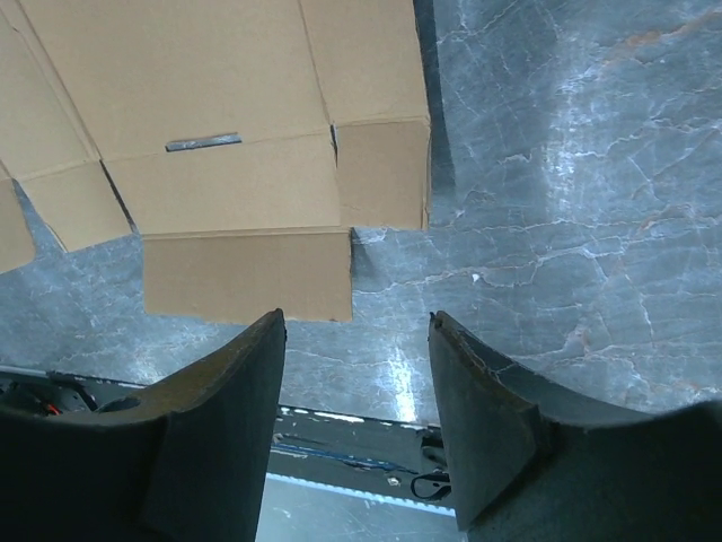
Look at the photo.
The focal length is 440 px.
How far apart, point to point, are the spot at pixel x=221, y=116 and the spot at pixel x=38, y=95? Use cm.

14.2 cm

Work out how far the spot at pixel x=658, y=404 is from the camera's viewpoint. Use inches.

11.3 in

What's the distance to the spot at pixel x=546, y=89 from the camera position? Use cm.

20.7 cm

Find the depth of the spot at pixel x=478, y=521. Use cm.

8.9 cm

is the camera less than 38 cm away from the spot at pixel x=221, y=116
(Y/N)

Y

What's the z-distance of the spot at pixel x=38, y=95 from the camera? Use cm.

29.7 cm

